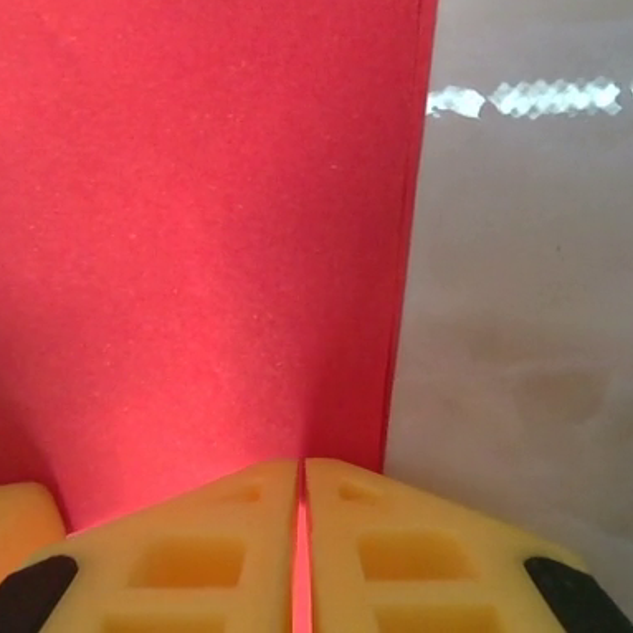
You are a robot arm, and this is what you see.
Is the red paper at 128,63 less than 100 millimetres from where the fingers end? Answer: Yes.
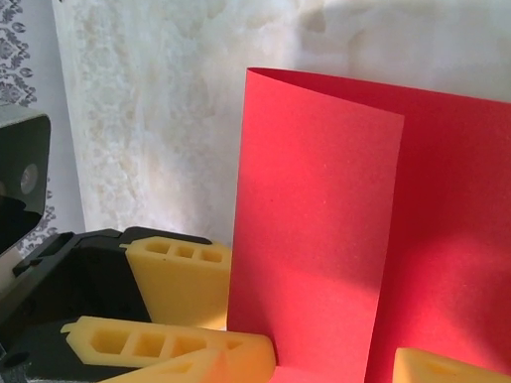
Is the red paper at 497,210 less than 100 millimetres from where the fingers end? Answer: Yes.
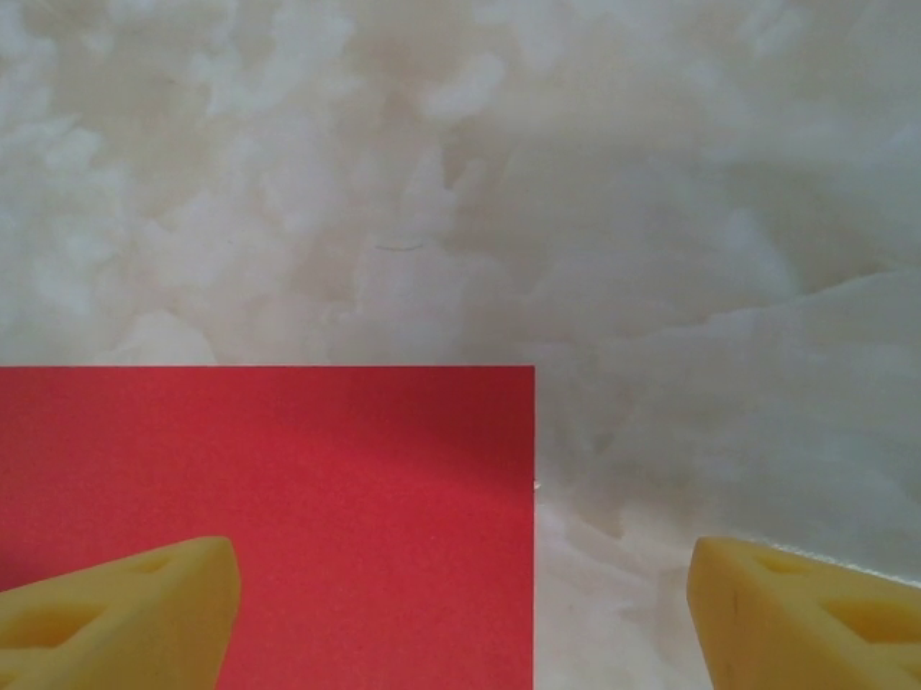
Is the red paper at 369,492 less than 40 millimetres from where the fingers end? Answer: No.
